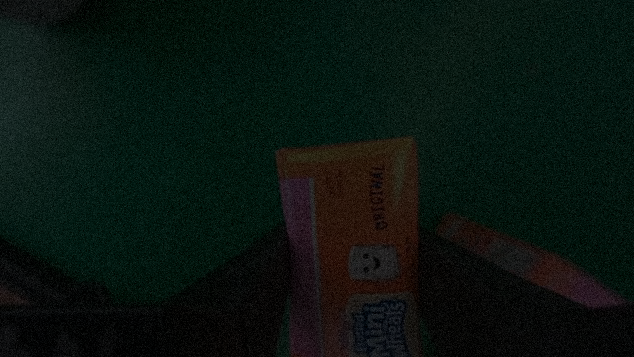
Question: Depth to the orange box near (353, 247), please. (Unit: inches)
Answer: 3.6

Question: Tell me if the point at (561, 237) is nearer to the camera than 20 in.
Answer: yes

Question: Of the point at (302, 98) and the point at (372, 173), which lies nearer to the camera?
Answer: point at (372, 173)

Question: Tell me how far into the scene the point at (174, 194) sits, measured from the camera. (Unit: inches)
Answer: 9.8

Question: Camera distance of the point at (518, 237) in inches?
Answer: 9.5

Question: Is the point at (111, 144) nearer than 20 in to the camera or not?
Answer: yes

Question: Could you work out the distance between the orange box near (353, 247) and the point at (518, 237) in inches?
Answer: 8.2

